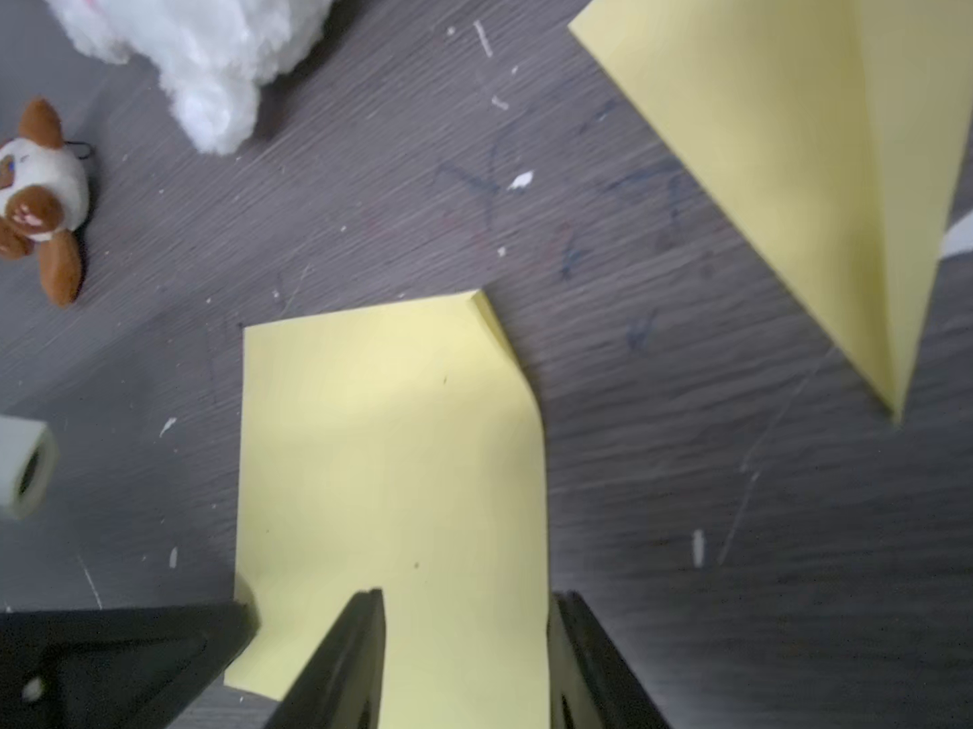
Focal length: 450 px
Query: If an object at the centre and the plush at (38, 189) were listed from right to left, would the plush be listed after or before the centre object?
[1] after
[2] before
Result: 1
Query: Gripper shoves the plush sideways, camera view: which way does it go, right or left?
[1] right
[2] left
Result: 2
